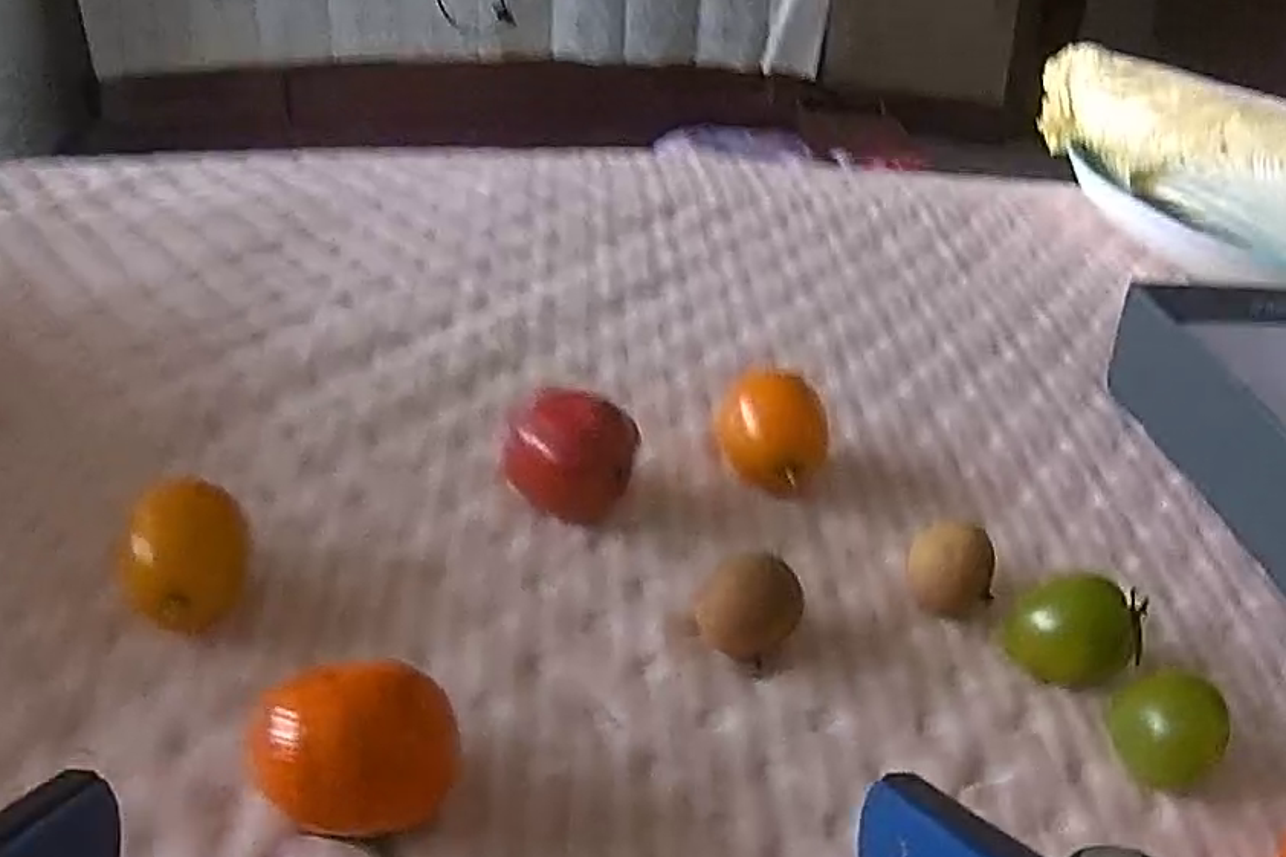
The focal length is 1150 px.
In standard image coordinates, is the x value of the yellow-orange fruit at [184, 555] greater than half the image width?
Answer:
no
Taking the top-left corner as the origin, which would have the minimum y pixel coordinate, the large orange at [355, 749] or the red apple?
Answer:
the red apple
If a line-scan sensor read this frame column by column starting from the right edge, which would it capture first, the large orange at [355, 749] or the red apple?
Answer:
the red apple
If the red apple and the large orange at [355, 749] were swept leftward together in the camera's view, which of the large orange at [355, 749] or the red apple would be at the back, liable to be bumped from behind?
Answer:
the red apple
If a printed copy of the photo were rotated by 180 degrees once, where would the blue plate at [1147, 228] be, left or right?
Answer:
left
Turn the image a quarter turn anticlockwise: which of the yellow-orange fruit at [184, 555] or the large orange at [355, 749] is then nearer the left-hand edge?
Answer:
the yellow-orange fruit
